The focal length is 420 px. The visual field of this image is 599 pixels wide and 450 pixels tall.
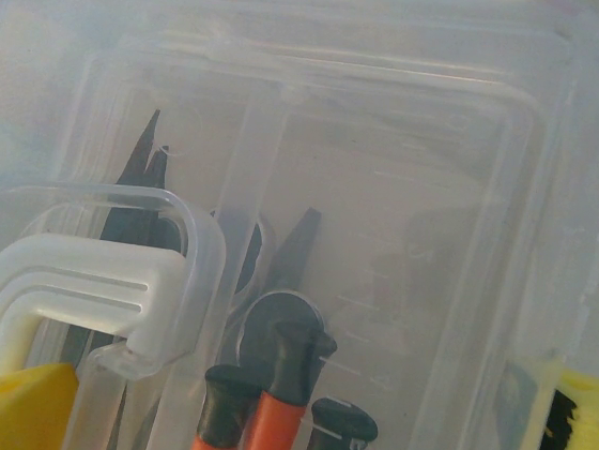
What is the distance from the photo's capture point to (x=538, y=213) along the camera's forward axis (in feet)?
0.594

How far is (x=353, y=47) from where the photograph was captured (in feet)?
0.712

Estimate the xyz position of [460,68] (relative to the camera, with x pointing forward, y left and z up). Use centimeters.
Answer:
(20.2, -7.6, 7.5)

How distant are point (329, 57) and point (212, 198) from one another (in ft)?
0.317

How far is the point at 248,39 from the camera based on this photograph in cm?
23.7

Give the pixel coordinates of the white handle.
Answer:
[76, 285]

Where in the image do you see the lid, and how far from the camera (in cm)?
(396, 152), 20.6 cm

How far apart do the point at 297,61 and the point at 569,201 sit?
5.74 inches

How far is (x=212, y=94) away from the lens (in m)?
0.239

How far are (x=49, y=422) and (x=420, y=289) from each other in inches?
6.06

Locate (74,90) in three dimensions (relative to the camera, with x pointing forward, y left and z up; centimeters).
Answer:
(25.8, 14.2, 8.5)

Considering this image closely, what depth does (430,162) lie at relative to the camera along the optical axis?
0.201 m

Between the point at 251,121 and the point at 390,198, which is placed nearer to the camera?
the point at 390,198

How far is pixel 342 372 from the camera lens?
0.192m

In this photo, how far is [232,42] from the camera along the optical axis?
0.787ft

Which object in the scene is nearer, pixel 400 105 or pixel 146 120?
pixel 400 105

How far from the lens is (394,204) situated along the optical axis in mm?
202

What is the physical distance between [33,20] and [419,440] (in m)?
0.341

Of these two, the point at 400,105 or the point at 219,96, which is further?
the point at 219,96
